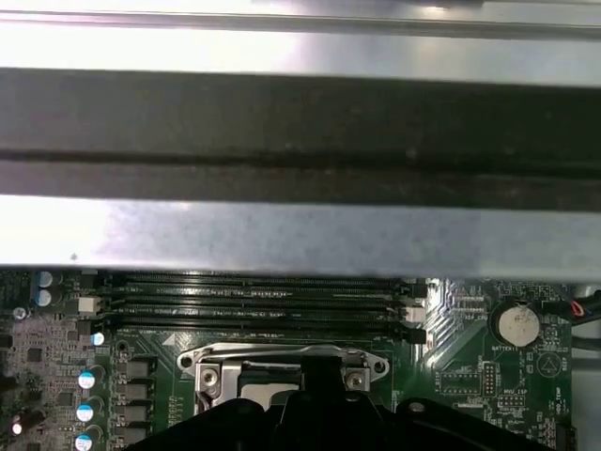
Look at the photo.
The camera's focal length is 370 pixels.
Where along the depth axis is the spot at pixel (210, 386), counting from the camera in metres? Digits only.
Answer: 0.176
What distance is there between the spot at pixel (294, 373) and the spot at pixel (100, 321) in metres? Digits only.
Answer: 0.093
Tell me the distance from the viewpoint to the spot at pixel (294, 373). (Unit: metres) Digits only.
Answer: 0.176
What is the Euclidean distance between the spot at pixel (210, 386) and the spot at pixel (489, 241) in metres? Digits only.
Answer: 0.167
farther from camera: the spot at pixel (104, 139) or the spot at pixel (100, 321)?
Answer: spot at pixel (100, 321)
